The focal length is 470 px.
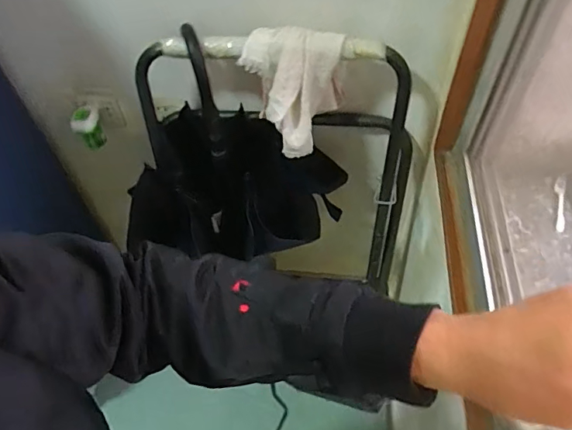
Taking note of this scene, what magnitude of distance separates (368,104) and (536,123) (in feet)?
1.08

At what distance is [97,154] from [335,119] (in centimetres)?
55.2

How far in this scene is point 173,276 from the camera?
346 mm

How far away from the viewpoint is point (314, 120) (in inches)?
39.27

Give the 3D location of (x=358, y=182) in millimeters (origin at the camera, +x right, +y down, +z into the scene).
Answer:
(179, -80, 1172)

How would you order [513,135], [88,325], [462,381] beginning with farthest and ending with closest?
[513,135] → [88,325] → [462,381]

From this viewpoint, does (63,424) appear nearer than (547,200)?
Yes

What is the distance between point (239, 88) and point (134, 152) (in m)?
0.29

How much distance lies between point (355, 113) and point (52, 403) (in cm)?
83.0

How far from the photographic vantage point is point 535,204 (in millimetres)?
846

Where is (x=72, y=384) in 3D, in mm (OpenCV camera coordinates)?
(-132, 105, 292)

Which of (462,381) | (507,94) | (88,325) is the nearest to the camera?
(462,381)

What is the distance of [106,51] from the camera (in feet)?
3.43

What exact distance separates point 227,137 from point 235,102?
8.4 cm

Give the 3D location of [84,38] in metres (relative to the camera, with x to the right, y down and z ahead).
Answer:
(-0.446, -0.389, 1.020)

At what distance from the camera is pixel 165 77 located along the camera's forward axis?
926 mm

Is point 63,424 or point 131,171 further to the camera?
point 131,171

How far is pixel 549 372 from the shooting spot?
244 millimetres

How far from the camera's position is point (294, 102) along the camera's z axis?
2.691 feet

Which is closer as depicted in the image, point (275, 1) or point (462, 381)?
point (462, 381)

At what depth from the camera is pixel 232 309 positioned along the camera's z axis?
32.8cm

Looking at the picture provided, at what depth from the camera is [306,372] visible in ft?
1.05

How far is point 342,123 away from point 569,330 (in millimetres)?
798
